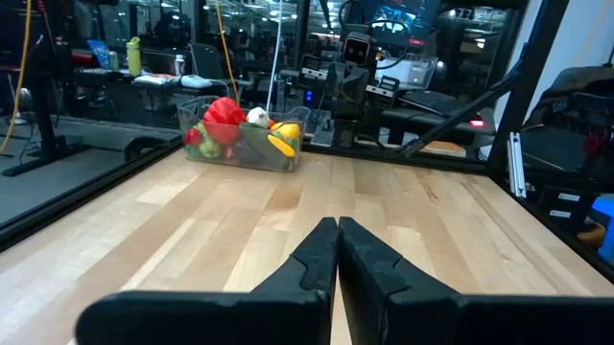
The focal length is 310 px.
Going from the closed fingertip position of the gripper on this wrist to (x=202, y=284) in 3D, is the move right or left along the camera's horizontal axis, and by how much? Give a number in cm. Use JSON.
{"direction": "left", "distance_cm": 11.9}

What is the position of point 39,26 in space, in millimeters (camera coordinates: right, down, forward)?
(-1650, -915, 1881)

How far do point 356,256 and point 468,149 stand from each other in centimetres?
100.3

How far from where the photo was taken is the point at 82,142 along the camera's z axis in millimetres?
2994

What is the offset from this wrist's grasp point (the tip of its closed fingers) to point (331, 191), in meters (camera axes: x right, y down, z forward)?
(0.029, 0.008, 0.451)

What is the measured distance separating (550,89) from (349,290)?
1.56 m

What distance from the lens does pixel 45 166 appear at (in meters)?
2.43

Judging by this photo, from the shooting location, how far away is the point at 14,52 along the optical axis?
6.666ft

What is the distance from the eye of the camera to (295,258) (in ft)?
0.24

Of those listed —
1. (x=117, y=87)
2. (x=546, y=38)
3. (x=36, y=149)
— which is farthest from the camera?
(x=36, y=149)

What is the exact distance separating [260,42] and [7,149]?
238.0cm

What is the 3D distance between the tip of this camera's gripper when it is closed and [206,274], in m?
0.26

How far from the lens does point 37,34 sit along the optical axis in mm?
1890

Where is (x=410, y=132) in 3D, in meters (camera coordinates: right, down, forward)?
(0.335, -0.145, 1.038)

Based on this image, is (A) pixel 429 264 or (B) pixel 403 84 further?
(B) pixel 403 84

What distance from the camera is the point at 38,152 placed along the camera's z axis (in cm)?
261.9

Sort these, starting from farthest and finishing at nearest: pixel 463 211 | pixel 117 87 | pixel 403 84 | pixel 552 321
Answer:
pixel 117 87
pixel 403 84
pixel 463 211
pixel 552 321

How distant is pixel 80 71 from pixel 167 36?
52.90 inches

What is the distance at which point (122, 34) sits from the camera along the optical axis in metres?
2.95

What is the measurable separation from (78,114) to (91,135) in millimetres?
531

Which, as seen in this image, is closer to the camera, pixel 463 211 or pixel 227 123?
pixel 463 211

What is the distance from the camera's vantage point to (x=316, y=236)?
0.283 feet

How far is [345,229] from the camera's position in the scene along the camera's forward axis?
0.299ft

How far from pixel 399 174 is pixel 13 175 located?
2.81 metres

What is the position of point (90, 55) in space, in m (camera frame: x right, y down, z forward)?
(-1.569, -0.866, 2.199)

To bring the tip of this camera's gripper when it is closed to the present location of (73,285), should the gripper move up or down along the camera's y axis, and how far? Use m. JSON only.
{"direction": "down", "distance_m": 0.086}

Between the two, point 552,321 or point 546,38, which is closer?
point 552,321
